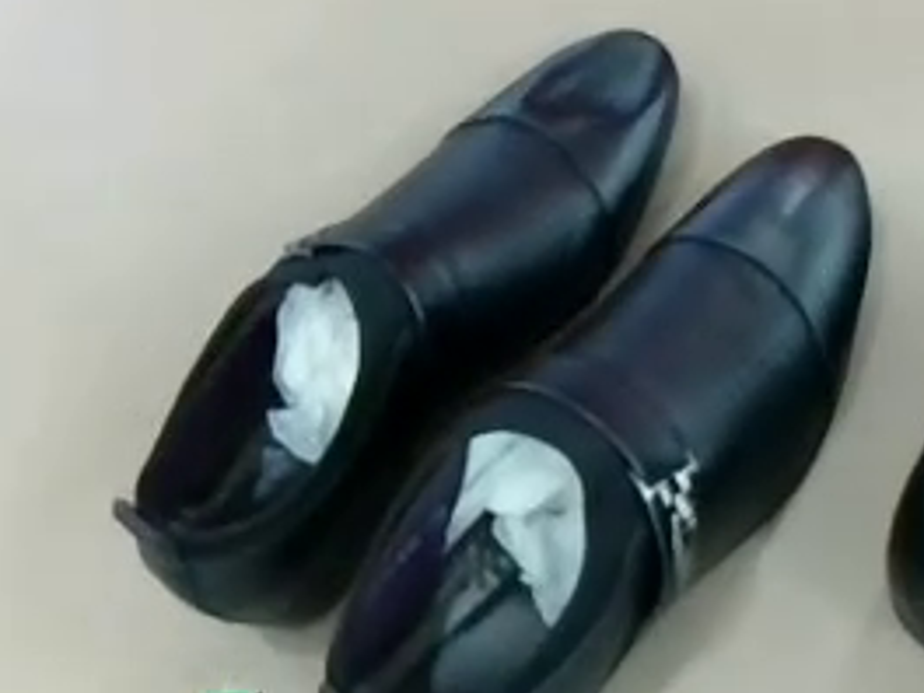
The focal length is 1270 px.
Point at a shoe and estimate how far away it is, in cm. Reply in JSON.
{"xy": [603, 481], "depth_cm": 36.6}
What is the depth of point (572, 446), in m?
0.367
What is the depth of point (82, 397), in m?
0.515
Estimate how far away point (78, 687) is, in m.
0.469
